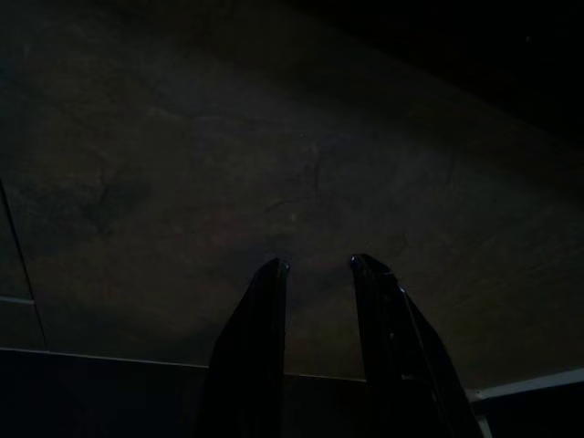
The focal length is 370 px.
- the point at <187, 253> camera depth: 27.4 cm
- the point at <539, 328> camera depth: 42.7 cm
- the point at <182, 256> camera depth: 27.7 cm
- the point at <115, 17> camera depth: 15.3 cm
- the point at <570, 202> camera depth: 26.3 cm
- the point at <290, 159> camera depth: 21.4 cm
